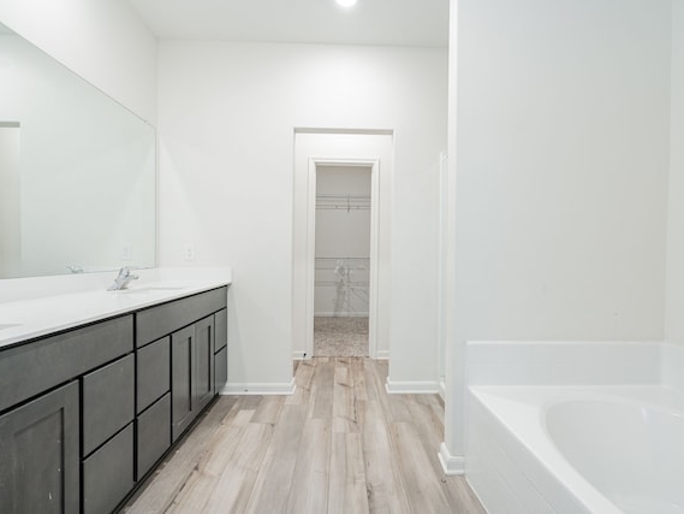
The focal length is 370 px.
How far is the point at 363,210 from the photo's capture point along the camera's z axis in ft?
20.6

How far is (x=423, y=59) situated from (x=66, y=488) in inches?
125

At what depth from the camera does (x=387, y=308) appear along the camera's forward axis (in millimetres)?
3577

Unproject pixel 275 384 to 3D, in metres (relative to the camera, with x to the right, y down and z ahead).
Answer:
(-0.50, 0.97, 2.81)

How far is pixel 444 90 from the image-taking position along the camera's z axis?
2839 millimetres

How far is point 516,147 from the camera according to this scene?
174 centimetres

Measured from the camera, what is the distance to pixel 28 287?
1.68 meters

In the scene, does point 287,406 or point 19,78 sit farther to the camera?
point 287,406

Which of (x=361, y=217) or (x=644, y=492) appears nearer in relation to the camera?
(x=644, y=492)

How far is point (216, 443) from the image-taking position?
2.06m

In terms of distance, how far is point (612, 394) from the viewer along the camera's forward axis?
1.60 m

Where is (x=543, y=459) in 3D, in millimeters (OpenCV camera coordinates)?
(617, 616, 1096)

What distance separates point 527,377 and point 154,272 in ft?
8.19

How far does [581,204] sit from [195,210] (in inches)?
98.4

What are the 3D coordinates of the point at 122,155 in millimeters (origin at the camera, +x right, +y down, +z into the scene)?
(-1409, -648, 2397)

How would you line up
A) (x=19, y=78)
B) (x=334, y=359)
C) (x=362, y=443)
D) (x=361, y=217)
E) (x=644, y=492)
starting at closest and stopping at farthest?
(x=644, y=492) → (x=19, y=78) → (x=362, y=443) → (x=334, y=359) → (x=361, y=217)

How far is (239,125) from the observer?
110 inches

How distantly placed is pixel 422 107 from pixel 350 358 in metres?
2.46

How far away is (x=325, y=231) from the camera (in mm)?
6306

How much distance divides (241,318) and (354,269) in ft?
12.0

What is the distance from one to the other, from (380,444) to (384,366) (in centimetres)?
144

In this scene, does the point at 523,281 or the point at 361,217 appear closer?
the point at 523,281

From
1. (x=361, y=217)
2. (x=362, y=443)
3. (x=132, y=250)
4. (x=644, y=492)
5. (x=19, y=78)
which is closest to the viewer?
(x=644, y=492)
